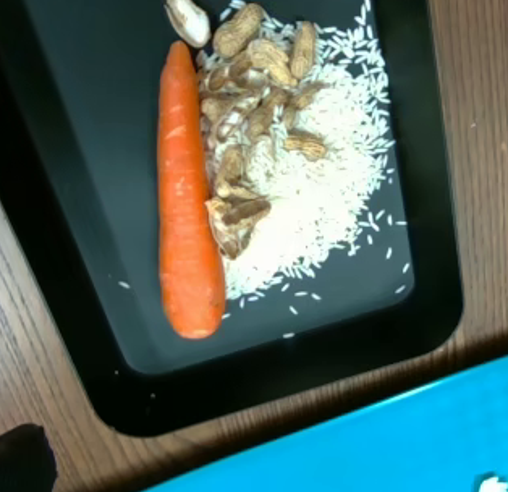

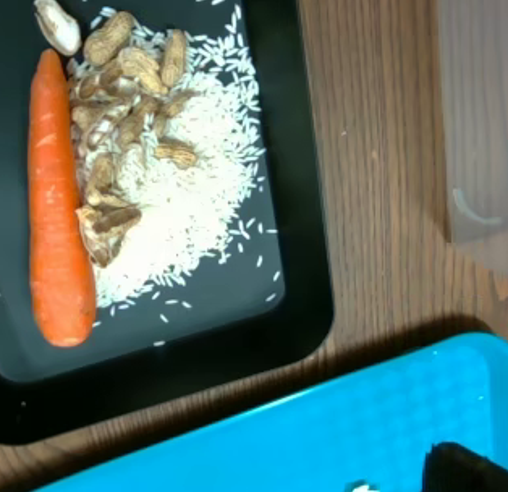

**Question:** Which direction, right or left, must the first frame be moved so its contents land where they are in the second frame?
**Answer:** left

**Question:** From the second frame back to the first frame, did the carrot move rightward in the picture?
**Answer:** yes

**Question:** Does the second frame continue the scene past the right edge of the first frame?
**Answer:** yes

